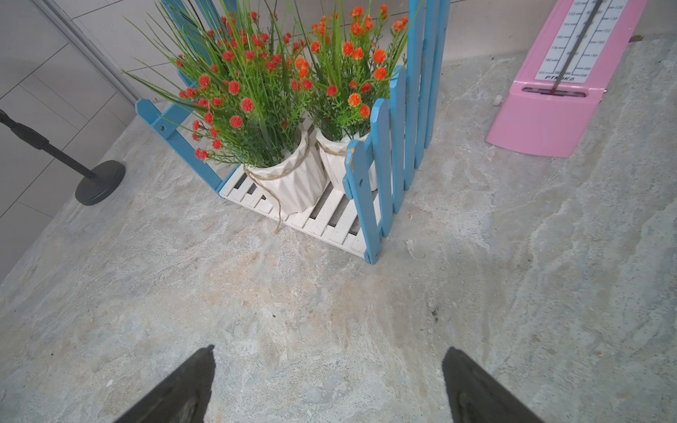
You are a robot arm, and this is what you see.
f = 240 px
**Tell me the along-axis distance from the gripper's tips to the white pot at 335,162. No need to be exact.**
approximately 22 centimetres

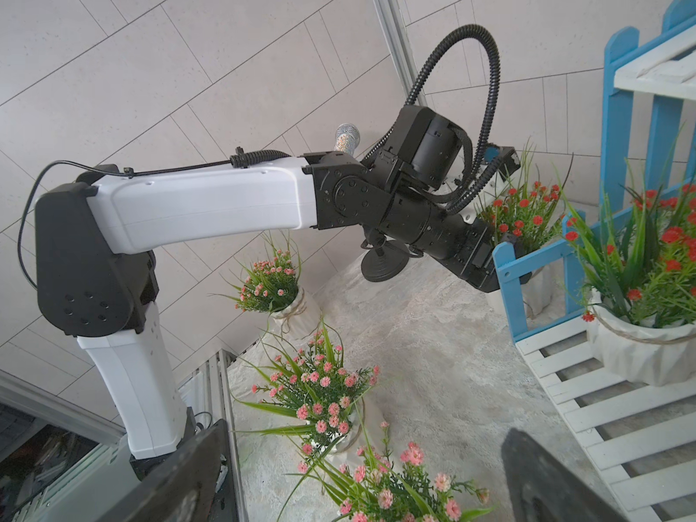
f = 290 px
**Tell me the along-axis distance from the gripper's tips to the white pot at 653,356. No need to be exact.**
approximately 15 centimetres

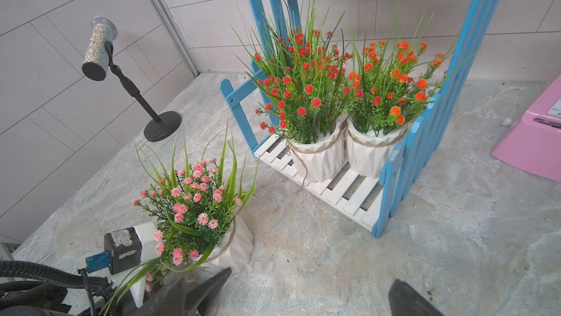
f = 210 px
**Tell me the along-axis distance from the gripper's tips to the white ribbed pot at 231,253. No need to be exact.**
approximately 16 centimetres

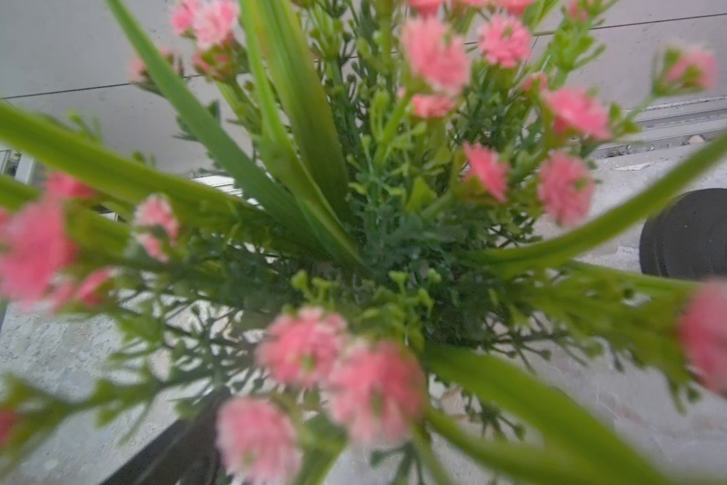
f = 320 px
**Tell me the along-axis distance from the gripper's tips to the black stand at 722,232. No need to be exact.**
approximately 11 centimetres

